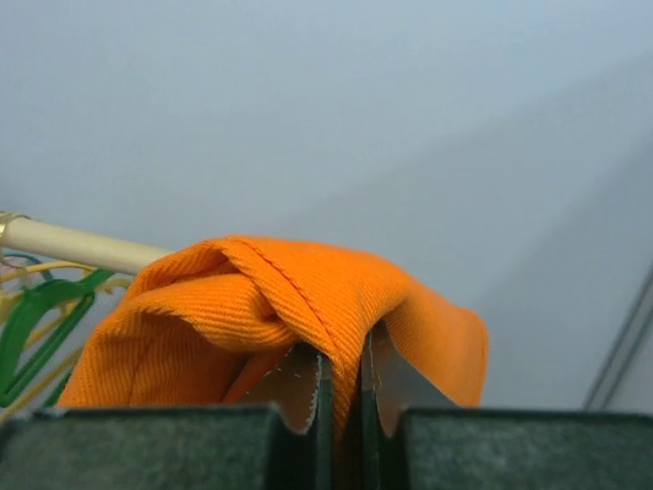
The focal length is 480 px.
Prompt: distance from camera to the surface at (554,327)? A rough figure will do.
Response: The surface at (554,327) sits about 71 centimeters away.

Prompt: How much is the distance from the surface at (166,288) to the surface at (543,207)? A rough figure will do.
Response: Around 64 centimeters.

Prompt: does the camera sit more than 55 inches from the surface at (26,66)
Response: no

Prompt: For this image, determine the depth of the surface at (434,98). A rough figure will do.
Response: That's 61 centimeters.

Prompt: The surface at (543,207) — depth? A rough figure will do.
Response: Around 65 centimeters.

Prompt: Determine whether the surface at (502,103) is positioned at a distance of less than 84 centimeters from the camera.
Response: yes

